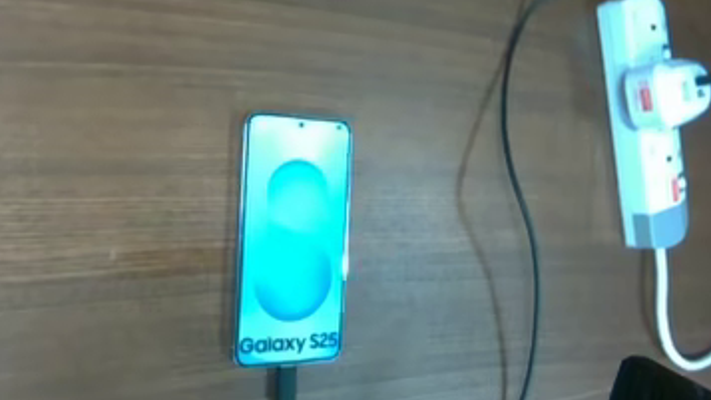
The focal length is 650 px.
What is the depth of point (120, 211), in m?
0.343
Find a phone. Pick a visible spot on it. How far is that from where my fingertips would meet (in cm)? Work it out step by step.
Where the fingertips would meet: at (293, 391), depth ≈ 9.5 cm
Phone: at (295, 150), depth ≈ 38.2 cm
Forward = object depth - fingertip depth = 38.2 - 9.5 = 28.7 cm
Right of the fingertips ≈ -0.2 cm
Down from the fingertips ≈ -4.1 cm
Distance = sqrt(forward^2 + right^2 + down^2) = sqrt(28.7^2 + (-0.2)^2 + (-4.1)^2) = 29.0 cm
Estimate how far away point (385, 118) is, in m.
0.424
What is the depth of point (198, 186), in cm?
36.3
